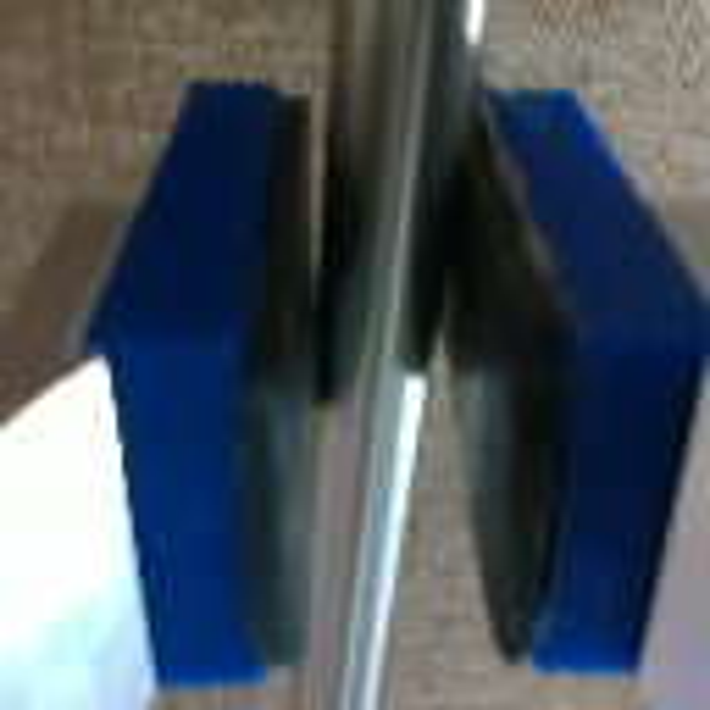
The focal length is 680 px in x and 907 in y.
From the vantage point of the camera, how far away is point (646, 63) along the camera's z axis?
29.8 centimetres

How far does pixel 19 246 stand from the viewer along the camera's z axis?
0.301 m

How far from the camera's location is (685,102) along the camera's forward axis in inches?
11.96

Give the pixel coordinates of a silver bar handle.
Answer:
(391, 335)

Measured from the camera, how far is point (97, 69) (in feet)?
0.906

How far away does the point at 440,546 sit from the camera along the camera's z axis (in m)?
0.359

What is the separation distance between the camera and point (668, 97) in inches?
11.93

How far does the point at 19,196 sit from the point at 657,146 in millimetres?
279

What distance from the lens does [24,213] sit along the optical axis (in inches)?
11.66

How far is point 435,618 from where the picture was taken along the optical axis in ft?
1.228

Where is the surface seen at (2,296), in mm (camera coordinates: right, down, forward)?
(-156, -19, 305)

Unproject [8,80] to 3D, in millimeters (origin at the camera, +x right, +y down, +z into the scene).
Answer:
(-140, -82, 278)
